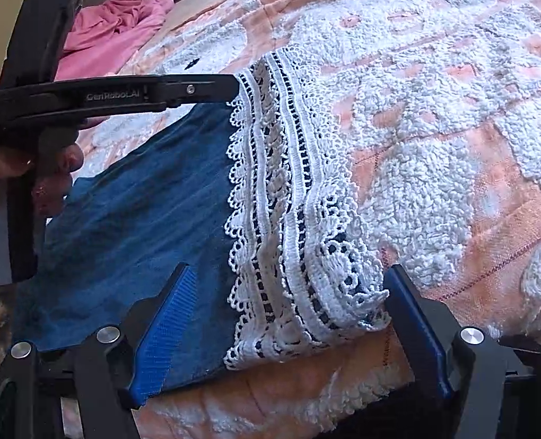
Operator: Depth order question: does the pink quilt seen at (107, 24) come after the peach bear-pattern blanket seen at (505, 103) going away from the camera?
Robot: yes
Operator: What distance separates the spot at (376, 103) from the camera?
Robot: Somewhere near 6.9 inches.
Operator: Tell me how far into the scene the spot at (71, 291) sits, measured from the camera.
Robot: Its depth is about 9.4 inches.
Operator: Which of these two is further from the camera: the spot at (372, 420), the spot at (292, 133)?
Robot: The spot at (292, 133), by depth.
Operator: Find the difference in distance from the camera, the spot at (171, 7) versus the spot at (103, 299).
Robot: That's about 44.9 inches.
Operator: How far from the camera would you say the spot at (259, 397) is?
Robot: I'd say 5.4 inches.
